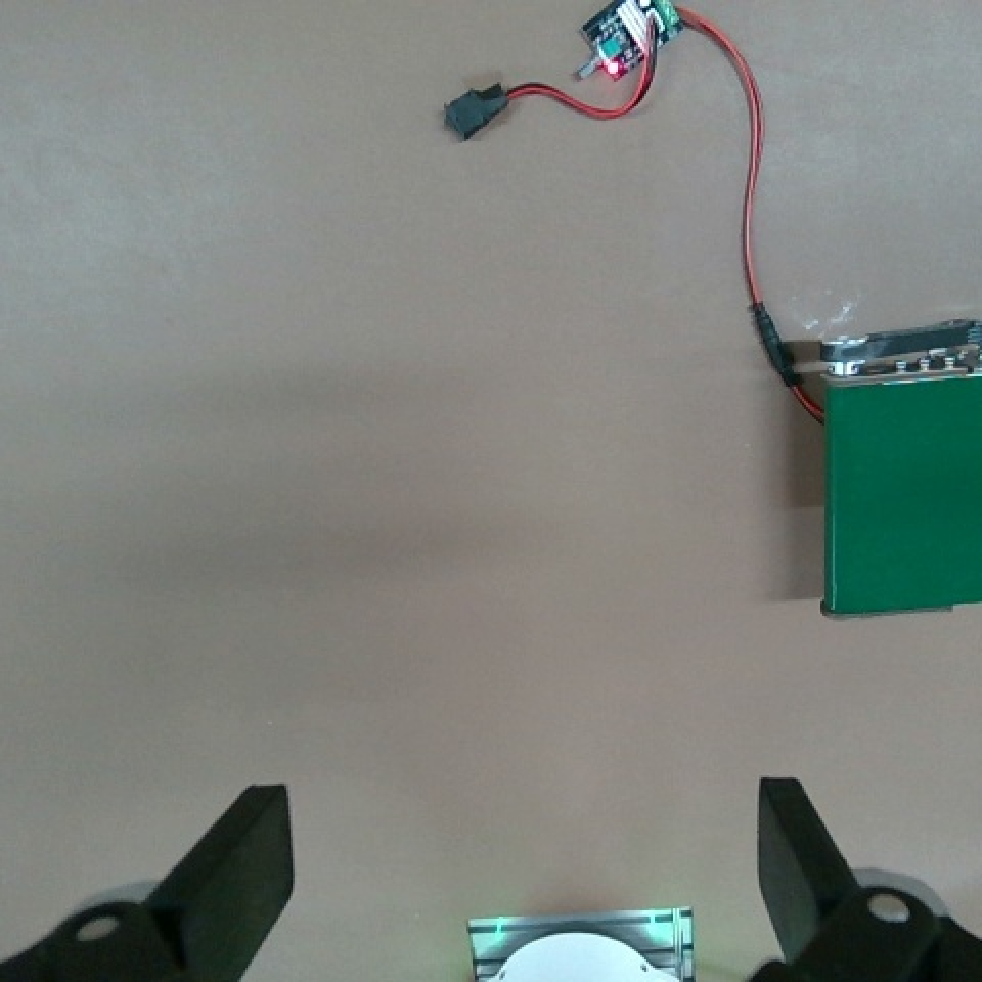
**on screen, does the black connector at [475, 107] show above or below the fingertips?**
above

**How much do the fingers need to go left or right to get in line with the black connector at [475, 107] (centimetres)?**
left 5.2 cm

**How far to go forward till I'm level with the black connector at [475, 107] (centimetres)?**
32.9 cm

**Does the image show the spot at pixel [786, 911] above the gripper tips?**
no

